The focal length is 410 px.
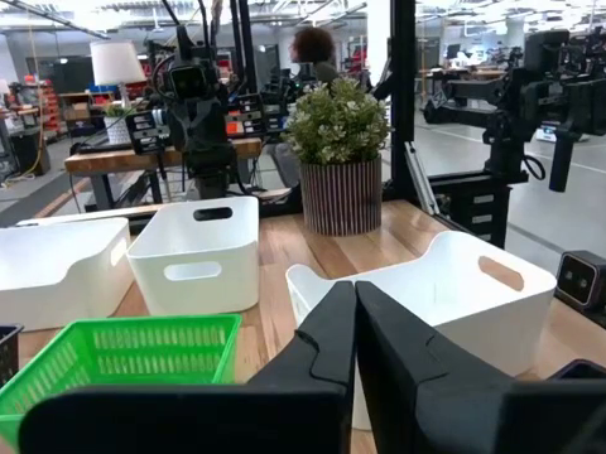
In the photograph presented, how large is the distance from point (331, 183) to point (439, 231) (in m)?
0.193

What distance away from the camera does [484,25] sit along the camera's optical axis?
4.088 meters

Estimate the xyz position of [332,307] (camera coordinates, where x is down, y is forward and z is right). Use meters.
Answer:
(0.017, 0.086, 0.006)

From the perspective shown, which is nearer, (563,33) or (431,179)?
(563,33)

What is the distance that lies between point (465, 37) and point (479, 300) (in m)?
4.521

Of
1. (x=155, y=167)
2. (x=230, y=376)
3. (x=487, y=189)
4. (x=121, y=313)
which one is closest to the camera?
(x=230, y=376)

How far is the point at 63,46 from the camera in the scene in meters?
4.392

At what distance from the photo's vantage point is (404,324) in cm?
7.6

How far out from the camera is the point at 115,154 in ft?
5.387

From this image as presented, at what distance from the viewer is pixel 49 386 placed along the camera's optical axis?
342mm

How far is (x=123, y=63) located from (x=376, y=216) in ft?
6.462

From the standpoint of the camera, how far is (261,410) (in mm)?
34

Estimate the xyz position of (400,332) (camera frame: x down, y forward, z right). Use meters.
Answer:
(0.019, 0.073, 0.018)

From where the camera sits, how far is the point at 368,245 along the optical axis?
24.45 inches

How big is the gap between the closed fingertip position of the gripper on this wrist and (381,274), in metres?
0.327

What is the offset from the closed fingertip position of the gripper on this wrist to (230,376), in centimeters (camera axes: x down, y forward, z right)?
(10.3, 22.9, -7.4)

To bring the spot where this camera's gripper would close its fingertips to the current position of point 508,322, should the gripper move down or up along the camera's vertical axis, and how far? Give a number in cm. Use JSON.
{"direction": "down", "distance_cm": 5.5}

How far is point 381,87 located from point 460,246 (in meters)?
0.411

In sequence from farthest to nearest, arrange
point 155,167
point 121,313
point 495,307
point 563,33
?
point 155,167 > point 563,33 > point 121,313 > point 495,307

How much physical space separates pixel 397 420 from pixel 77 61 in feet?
17.408

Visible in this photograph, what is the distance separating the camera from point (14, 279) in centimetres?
55.9

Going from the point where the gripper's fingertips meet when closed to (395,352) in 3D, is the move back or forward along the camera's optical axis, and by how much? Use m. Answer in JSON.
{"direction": "back", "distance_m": 0.042}

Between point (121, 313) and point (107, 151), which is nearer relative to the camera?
point (121, 313)

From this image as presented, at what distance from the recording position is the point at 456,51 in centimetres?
421.3

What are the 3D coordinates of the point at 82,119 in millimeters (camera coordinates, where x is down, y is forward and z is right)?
(-1188, 4587, -2421)

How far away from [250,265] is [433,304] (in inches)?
8.26

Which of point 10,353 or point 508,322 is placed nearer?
point 508,322
